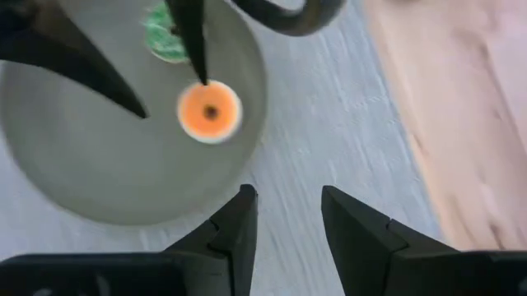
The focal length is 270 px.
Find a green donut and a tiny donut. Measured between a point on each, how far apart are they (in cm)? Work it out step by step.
Green donut: at (163, 42), depth: about 20.5 cm
Tiny donut: at (209, 109), depth: about 21.1 cm
Offset in the image plane: about 6.2 cm
Depth offset = 21.1 - 20.5 = 0.6 cm
Straight-line distance = sqrt(offset in the image plane^2 + depth offset^2) = sqrt(6.2^2 + 0.6^2) = 6.2 cm
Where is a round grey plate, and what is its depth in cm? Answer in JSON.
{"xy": [118, 165], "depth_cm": 21.2}
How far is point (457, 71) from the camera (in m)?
0.24
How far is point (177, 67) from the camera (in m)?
0.22
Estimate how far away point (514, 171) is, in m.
0.24
